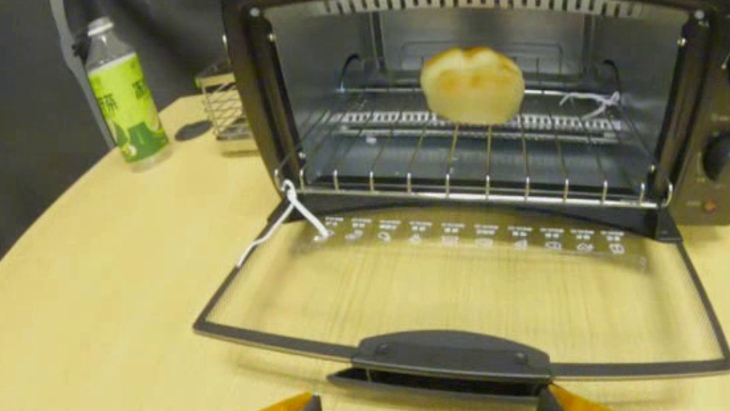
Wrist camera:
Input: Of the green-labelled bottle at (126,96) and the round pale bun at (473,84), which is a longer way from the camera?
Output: The green-labelled bottle.
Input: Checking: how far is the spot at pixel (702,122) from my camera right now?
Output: ~17.8 cm.
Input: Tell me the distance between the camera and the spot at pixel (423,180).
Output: ~27.9 cm.
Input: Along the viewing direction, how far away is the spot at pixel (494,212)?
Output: ~30.0 cm.
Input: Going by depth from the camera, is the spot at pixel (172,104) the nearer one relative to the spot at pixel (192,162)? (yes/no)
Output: No.
